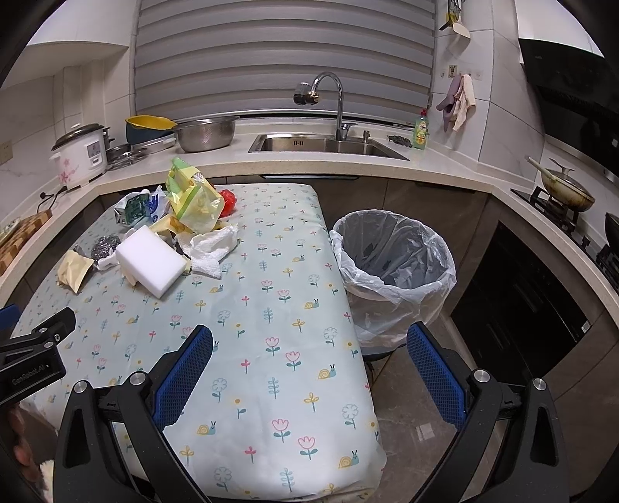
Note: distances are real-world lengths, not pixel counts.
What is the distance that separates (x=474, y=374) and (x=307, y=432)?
0.573 ft

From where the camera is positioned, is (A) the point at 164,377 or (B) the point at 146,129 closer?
(A) the point at 164,377

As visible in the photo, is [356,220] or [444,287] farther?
[356,220]

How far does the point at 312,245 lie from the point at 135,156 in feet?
2.990

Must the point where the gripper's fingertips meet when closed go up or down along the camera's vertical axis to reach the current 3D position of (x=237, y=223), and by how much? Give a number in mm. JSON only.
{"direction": "up", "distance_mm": 110}

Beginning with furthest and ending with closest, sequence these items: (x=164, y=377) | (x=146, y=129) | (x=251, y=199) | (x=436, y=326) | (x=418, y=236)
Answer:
(x=436, y=326), (x=146, y=129), (x=251, y=199), (x=418, y=236), (x=164, y=377)

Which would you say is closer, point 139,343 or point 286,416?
point 286,416

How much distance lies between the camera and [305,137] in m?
1.042

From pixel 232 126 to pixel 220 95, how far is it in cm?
39.4

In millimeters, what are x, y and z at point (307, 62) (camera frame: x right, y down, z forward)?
(-16, -978, 892)

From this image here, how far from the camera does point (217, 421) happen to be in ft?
0.586

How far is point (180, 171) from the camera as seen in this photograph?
32.7 cm

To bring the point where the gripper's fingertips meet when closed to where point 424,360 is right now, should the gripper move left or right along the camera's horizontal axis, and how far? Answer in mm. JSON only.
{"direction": "right", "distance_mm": 48}

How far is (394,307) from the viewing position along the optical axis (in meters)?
0.358

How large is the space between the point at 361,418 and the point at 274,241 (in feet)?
1.036

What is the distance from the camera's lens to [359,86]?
0.998 m

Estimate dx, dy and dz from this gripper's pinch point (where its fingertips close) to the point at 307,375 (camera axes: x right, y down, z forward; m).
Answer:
(-0.004, 0.083, 0.099)

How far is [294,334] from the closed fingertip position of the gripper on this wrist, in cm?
15.0

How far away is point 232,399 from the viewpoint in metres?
0.200

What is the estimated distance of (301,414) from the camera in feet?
0.636

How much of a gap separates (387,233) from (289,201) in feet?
0.801

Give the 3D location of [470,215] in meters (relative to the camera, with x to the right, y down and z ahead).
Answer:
(0.675, -0.188, 0.841)

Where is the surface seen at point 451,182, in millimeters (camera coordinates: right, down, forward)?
(504, -279, 724)

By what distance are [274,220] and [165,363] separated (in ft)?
1.392

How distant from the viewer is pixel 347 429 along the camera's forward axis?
18.1 centimetres

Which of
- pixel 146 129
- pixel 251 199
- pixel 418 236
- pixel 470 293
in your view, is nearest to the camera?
pixel 418 236

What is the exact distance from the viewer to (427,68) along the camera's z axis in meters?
0.922
